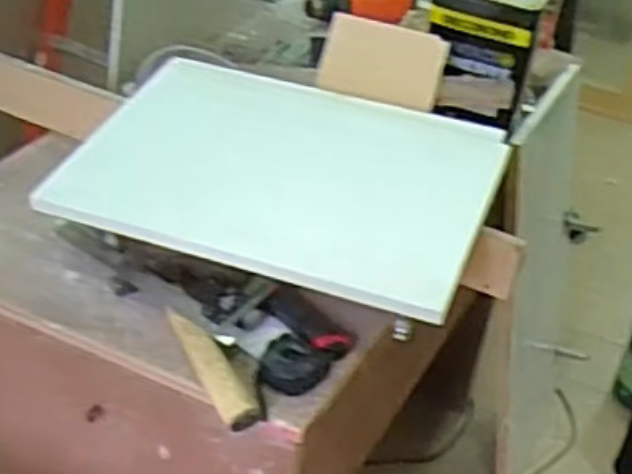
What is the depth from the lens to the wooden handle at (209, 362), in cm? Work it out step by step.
Edge pixels: (173, 309), (235, 431)
Real span across the line of sight ≈ 15.4 cm
Apparent span = √((235 - 173)² + (431 - 309)²) = 137 px
Focal length ≈ 940 px
Depth = focal length · real span / apparent span = 940 · 15.4 / 137 = 105.7 cm
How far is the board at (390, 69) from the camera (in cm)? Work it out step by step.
Edge pixels: (323, 48), (443, 76)
Real span across the line of sight ≈ 18.6 cm
Apparent span = √((443 - 323)² + (76 - 48)²) = 123 px
Depth = focal length · real span / apparent span = 940 · 18.6 / 123 = 142.1 cm
